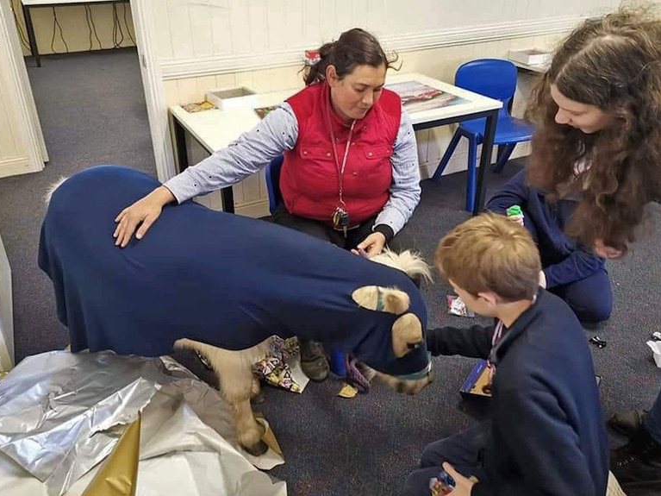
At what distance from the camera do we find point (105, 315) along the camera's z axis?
4.85ft

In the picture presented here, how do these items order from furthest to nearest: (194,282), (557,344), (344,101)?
(344,101), (194,282), (557,344)

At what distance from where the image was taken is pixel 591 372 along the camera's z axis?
1169 millimetres

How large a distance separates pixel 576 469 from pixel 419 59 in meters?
2.70

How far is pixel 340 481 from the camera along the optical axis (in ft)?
5.62

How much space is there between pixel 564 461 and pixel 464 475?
303mm

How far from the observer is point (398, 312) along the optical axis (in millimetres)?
1283

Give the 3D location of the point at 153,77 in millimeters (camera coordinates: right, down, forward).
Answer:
(-810, -782, 2718)

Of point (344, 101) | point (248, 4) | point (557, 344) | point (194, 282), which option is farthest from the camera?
point (248, 4)

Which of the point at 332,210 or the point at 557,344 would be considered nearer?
the point at 557,344

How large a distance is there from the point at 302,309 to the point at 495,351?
1.39ft

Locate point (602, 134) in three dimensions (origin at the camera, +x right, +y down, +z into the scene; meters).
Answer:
(0.56, -0.24, 1.24)

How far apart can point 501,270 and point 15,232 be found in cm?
271

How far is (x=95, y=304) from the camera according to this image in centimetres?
148

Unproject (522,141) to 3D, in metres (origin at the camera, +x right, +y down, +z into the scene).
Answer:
(1.07, -0.59, 3.34)

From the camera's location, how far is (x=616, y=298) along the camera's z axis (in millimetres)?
2584

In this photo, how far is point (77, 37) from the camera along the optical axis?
679 centimetres

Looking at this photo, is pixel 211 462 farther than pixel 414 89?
No

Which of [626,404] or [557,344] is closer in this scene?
[557,344]

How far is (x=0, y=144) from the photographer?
3595mm

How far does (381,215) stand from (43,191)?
2375mm

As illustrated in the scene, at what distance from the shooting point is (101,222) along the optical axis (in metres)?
1.49

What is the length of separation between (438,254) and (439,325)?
3.83 feet
